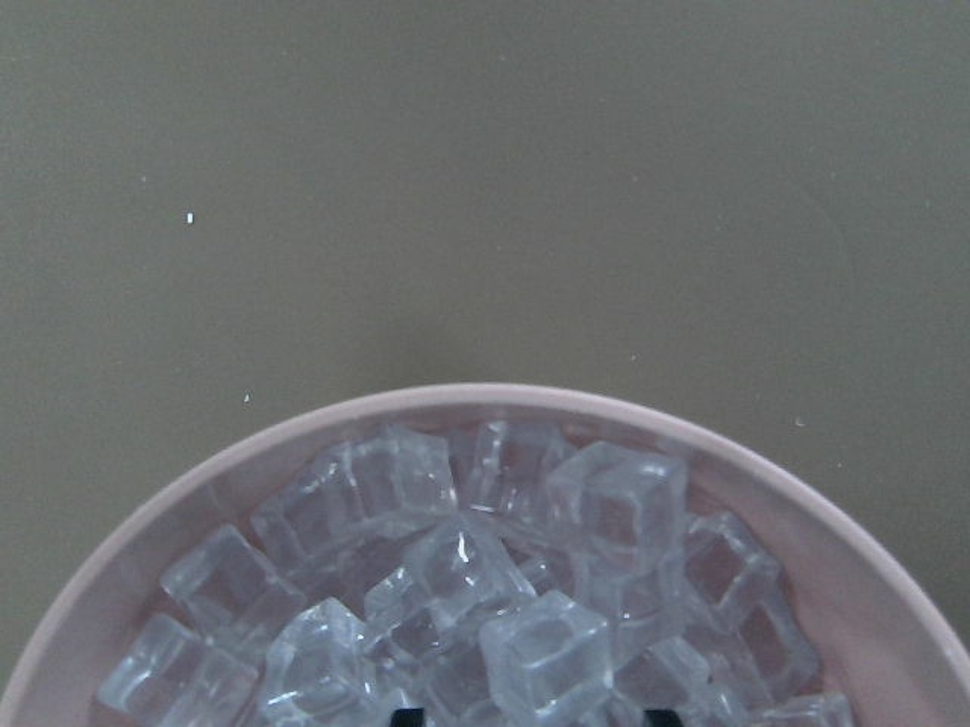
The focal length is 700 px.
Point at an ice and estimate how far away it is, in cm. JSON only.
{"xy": [547, 652], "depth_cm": 15.8}
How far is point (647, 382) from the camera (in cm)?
22.2
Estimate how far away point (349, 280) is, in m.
0.224
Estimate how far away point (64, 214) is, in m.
0.227
